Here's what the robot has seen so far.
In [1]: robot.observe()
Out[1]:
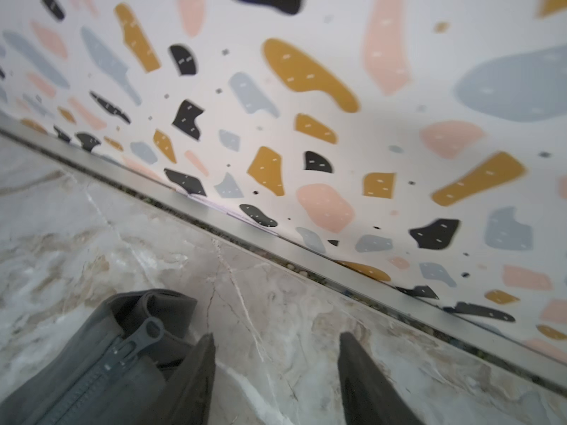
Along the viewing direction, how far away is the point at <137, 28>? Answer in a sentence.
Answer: The point at <137, 28> appears at a camera distance of 16.6 cm.
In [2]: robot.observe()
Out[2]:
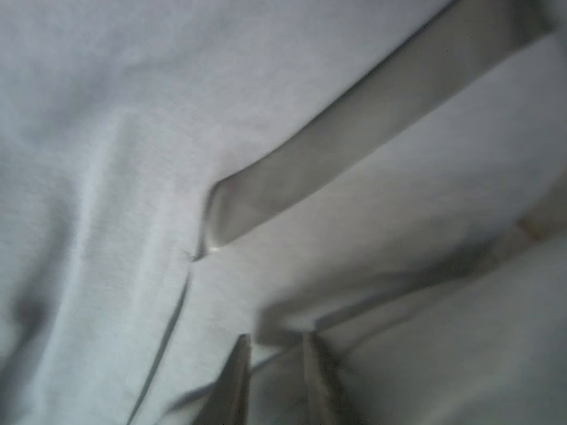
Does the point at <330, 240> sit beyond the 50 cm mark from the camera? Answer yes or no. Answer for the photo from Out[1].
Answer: no
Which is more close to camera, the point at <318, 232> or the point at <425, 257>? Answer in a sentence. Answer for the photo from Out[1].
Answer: Of the point at <425, 257> and the point at <318, 232>, the one nearer the lens is the point at <425, 257>.
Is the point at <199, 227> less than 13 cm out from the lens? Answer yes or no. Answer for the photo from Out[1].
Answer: no
